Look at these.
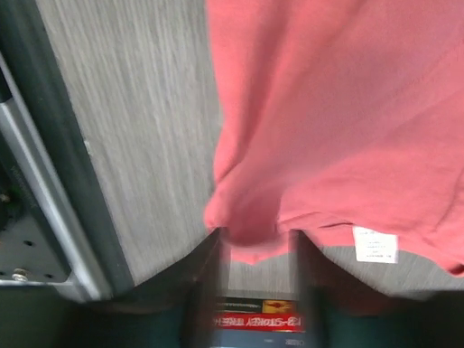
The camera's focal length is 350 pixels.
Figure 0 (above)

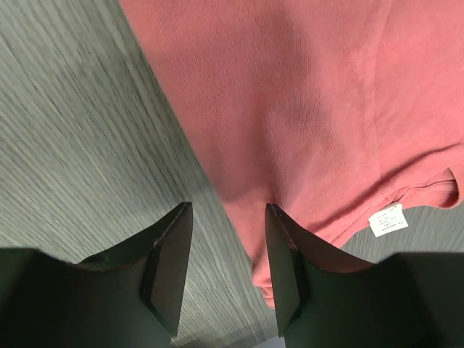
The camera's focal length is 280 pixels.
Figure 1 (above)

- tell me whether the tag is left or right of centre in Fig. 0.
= right
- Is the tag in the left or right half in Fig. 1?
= right
